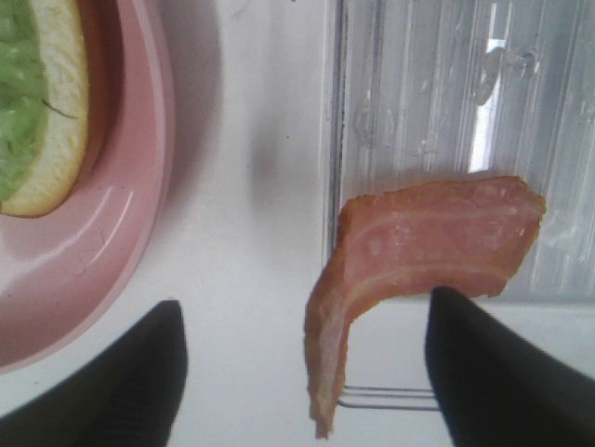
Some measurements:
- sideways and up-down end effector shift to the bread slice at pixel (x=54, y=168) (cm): 7.6 left; 3.1 up
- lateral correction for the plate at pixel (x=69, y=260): left
